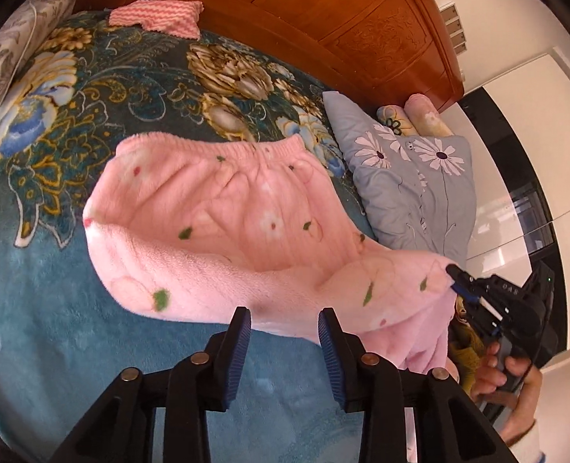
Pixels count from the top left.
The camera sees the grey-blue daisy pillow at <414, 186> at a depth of 0.637 m.
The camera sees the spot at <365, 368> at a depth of 0.067 m.
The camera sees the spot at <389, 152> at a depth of 0.645 m.
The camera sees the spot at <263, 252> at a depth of 0.254 m.
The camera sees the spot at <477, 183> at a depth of 1.227 m.
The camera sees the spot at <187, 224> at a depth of 0.206 m.
